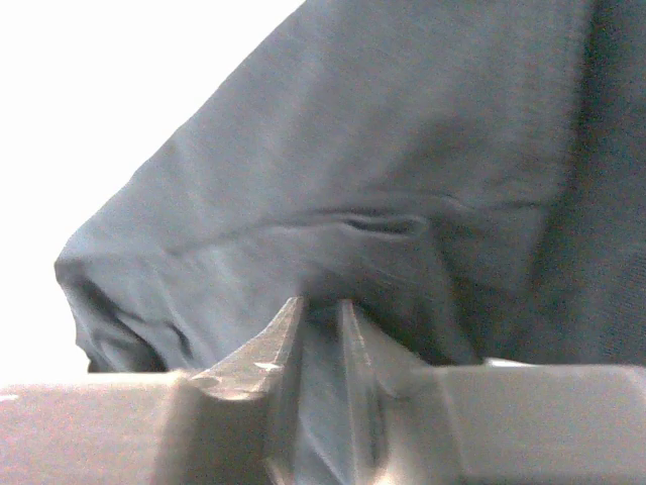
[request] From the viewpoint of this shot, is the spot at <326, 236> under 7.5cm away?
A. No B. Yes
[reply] A
